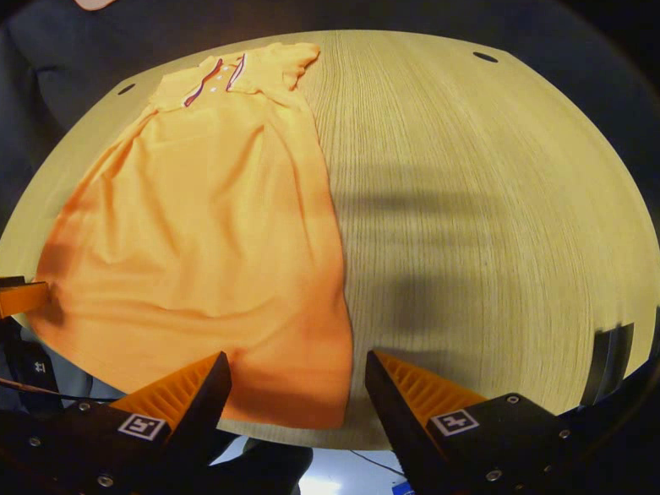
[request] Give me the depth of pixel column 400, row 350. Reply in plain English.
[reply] 13.5 cm from the camera.
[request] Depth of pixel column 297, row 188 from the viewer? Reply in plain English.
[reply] About 18.4 cm from the camera.
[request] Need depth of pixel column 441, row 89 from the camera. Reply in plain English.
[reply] Maybe 25.5 cm.
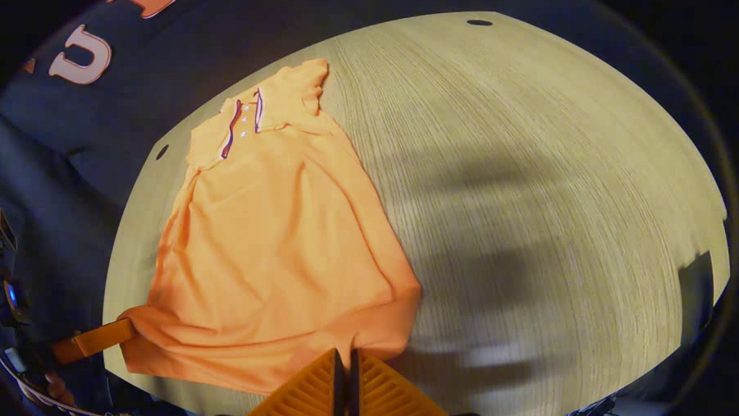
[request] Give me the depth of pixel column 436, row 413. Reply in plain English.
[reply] 6.8 cm from the camera.
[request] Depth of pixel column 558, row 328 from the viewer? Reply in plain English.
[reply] About 11.0 cm from the camera.
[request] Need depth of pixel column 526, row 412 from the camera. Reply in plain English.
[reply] Maybe 8.6 cm.
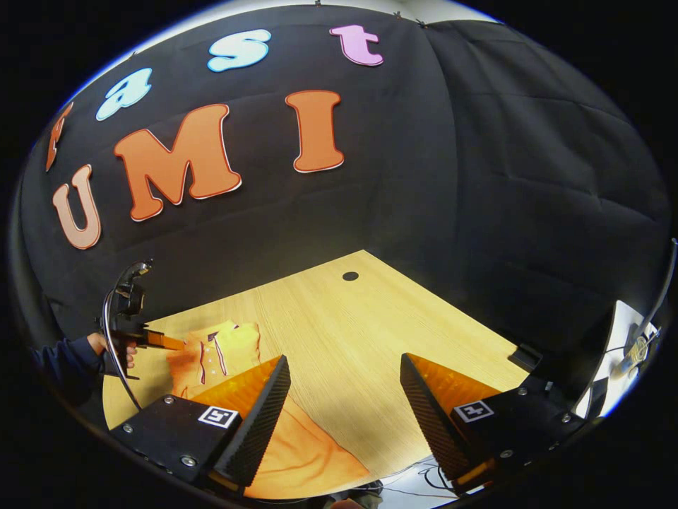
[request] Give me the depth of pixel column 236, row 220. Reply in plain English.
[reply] 60.4 cm from the camera.
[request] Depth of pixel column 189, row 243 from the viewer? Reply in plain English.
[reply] About 56.7 cm from the camera.
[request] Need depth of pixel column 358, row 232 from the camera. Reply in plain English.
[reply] Maybe 81.9 cm.
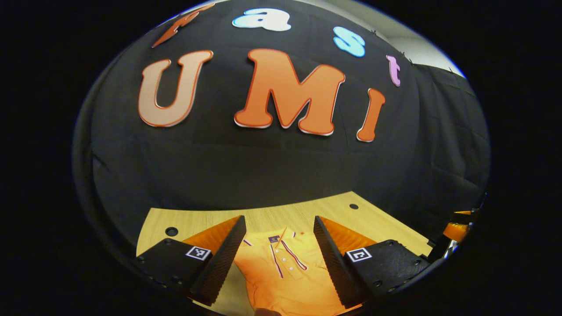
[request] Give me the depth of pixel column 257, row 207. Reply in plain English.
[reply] 58.4 cm from the camera.
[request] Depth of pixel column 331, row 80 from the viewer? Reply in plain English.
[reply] About 43.7 cm from the camera.
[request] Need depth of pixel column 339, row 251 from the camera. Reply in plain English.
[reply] Maybe 7.4 cm.
